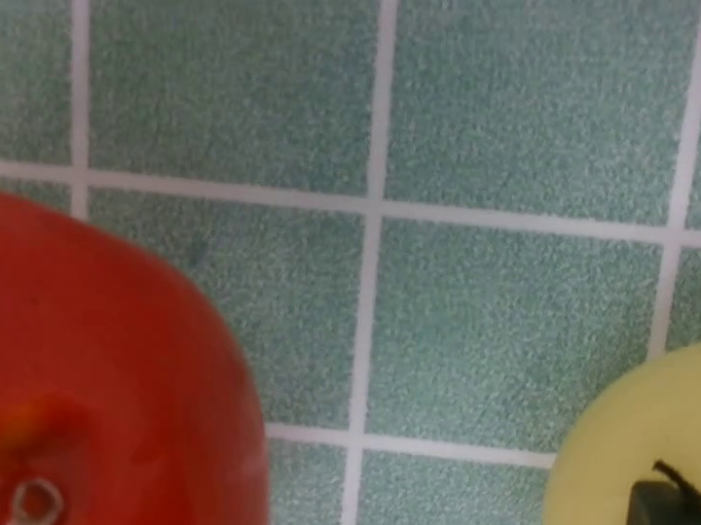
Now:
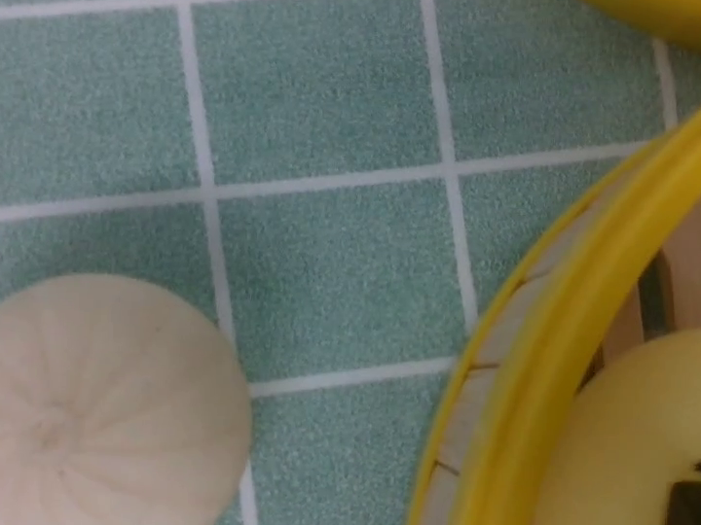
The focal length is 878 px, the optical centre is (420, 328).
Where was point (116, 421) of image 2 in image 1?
out of view
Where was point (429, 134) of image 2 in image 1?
out of view
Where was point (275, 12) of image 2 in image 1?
out of view
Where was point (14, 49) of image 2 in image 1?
out of view
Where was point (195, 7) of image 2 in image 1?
out of view
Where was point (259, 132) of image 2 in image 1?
out of view
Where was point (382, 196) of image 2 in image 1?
out of view
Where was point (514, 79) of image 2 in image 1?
out of view
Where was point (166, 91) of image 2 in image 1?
out of view
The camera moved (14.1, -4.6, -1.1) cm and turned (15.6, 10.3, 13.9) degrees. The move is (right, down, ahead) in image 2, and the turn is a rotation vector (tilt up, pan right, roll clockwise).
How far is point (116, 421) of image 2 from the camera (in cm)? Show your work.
Same point in image 1: out of view, so can't triangulate
Depth by eye: about 13.4 cm
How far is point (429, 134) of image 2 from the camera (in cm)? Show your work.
Same point in image 1: out of view, so can't triangulate
Depth by eye: about 18.0 cm
